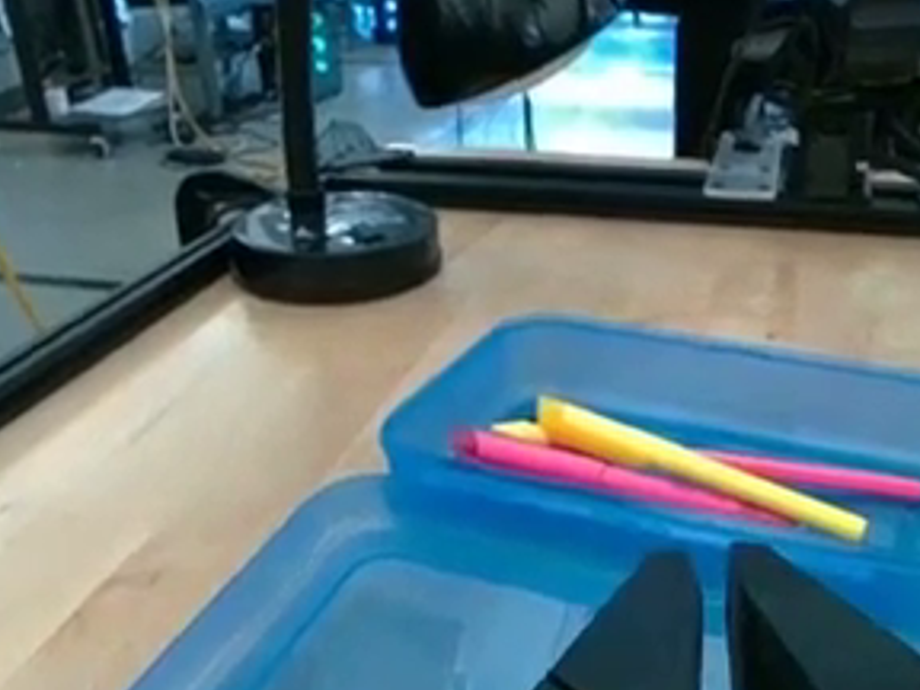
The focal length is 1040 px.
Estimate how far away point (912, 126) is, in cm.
73.9
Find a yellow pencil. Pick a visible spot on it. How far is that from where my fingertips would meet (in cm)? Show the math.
Where the fingertips would meet: pixel (698, 578), depth ≈ 11.0 cm
Yellow pencil: pixel (697, 467), depth ≈ 40.3 cm
Forward = object depth - fingertip depth = 40.3 - 11.0 = 29.3 cm
Right of the fingertips ≈ 2.7 cm
Down from the fingertips ≈ 0.8 cm
Straight-line distance = √(forward² + right² + down²) = √(29.3² + 2.7² + 0.8²) = 29.4 cm
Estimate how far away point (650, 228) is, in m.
0.771
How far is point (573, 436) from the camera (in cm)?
42.8
